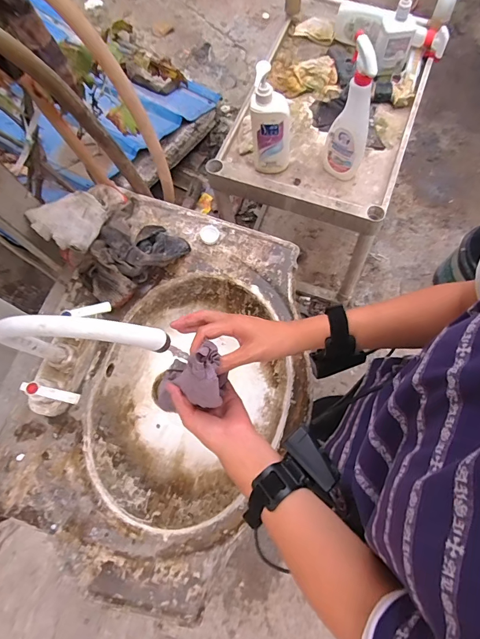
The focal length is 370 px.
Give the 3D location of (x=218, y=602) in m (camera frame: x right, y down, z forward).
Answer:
(-0.059, 0.888, 1.178)

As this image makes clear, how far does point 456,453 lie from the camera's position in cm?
21.4

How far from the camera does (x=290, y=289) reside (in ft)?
2.087

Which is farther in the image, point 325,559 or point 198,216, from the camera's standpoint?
point 198,216

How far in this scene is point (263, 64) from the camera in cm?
67.9

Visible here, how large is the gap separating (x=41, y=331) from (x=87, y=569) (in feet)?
1.237

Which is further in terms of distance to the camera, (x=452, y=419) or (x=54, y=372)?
(x=54, y=372)

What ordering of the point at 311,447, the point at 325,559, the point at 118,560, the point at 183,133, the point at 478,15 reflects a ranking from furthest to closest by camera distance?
1. the point at 478,15
2. the point at 183,133
3. the point at 118,560
4. the point at 311,447
5. the point at 325,559

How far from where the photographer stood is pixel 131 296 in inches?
24.10

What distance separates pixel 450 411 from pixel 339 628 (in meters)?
0.217

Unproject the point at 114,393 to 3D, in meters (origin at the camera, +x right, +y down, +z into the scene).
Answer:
(-0.209, 0.125, 0.649)

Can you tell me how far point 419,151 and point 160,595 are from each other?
5.700 ft

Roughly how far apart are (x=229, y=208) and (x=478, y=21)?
1779mm

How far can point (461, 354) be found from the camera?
240mm

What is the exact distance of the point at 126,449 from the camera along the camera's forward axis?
24.98 inches

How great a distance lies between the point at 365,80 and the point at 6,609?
1635mm

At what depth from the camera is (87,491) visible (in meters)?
0.551

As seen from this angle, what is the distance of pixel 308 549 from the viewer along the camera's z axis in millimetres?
344

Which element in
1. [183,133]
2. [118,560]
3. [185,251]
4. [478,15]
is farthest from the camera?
[478,15]

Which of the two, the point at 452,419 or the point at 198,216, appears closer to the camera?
the point at 452,419

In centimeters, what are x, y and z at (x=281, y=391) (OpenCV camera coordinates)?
(7.3, 11.9, 60.9)

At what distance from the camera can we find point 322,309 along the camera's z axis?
1367 mm

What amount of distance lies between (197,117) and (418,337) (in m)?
1.459
